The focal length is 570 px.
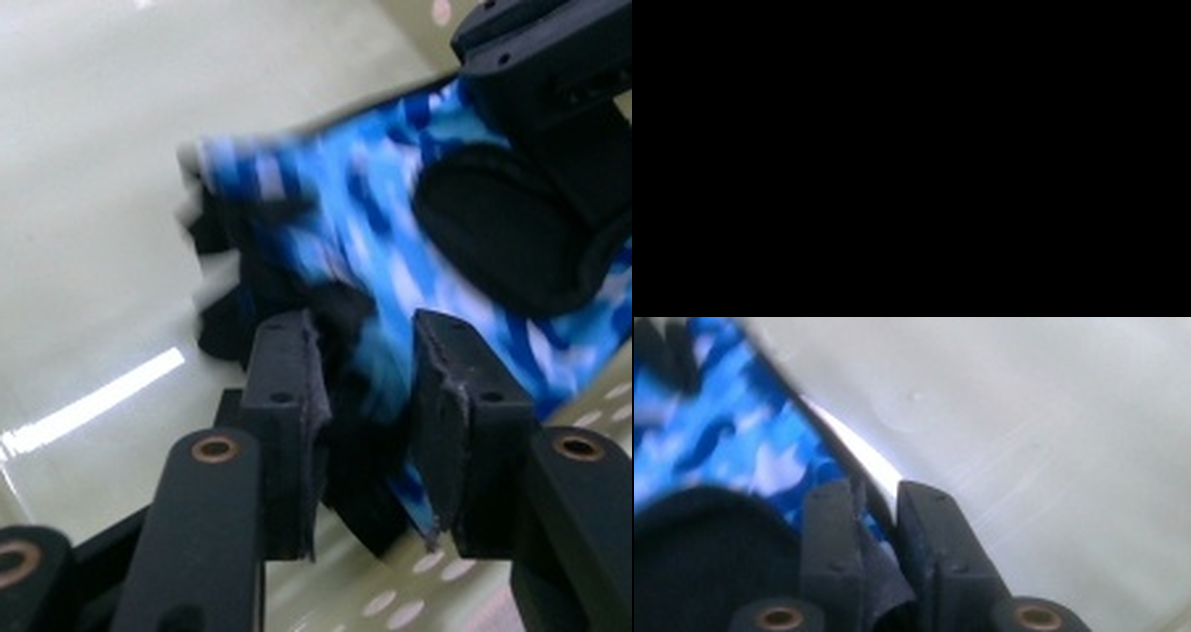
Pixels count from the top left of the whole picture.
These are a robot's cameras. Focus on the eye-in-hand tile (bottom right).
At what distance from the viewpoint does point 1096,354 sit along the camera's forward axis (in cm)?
19.6

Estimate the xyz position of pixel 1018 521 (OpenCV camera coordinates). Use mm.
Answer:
(30, 14, 171)

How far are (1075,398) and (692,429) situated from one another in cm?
12.6

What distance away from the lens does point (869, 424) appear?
18.2 cm

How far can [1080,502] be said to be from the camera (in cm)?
17.4

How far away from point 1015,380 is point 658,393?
118 mm

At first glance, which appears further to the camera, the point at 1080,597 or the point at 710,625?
the point at 1080,597

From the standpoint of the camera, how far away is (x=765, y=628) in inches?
2.45

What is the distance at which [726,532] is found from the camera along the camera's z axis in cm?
9.4

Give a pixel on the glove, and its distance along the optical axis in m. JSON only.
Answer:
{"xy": [663, 438], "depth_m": 0.104}

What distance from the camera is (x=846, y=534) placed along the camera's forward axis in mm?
79

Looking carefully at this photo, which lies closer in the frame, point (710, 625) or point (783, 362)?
point (710, 625)

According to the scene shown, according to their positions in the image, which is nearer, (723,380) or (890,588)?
(890,588)

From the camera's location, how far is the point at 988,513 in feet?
0.562

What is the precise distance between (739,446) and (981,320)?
4.85 inches

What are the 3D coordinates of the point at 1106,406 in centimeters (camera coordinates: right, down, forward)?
(5.9, -2.1, 18.8)

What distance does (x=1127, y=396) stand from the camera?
190 millimetres
